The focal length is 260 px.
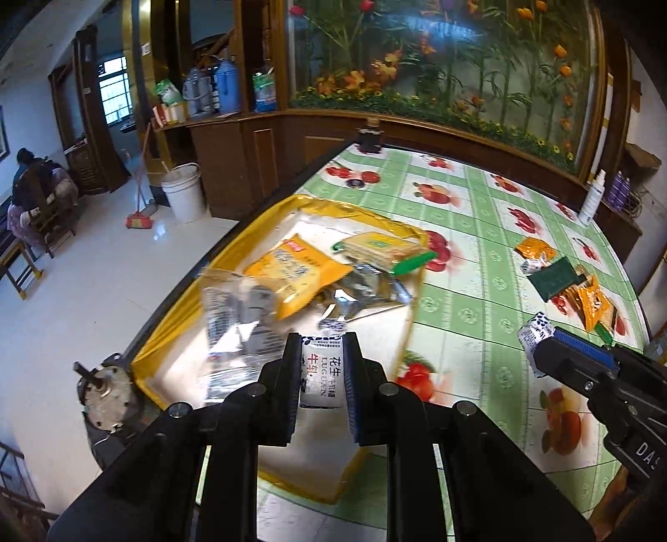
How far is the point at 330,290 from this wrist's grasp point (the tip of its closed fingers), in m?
0.111

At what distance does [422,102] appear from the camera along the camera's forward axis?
1033 mm

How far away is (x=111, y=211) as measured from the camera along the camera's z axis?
207.9 centimetres

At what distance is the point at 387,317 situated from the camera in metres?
0.244

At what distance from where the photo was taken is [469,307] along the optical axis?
25.2 cm

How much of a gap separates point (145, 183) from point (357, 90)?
211.4 cm

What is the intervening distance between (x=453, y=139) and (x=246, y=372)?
1.330m

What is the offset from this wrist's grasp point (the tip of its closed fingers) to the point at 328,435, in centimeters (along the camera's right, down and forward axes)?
(0.6, 8.8, 3.6)

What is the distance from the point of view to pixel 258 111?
126.5 centimetres

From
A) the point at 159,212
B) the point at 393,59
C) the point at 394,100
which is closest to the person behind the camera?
the point at 393,59

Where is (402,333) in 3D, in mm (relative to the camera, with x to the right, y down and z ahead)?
(78, 57, 231)

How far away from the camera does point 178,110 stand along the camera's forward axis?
4.261ft

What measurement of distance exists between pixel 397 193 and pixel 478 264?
204 mm

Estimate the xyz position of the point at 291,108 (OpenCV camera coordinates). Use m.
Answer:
(-0.169, -0.946, 1.243)

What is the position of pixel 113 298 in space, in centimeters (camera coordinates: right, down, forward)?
(-131.1, 15.5, 123.1)

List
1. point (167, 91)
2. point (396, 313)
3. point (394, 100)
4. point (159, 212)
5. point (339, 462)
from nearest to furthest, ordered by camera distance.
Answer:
point (339, 462) → point (396, 313) → point (394, 100) → point (167, 91) → point (159, 212)

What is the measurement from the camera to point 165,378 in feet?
0.630

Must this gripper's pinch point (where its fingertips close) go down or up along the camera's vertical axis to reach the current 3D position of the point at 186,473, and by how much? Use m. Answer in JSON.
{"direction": "down", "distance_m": 0.019}

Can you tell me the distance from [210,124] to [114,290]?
122.0 cm

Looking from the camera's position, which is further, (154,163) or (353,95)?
(154,163)

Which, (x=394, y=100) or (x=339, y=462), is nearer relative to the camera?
(x=339, y=462)

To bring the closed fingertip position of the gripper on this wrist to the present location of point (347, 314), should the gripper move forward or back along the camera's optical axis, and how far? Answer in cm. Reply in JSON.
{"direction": "forward", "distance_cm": 10.5}

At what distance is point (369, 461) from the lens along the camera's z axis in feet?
0.496

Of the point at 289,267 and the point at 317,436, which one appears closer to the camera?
the point at 317,436

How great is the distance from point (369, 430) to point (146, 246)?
2.019 metres

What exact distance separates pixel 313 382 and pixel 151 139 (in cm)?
228.9

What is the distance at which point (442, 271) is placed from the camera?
29.3 centimetres
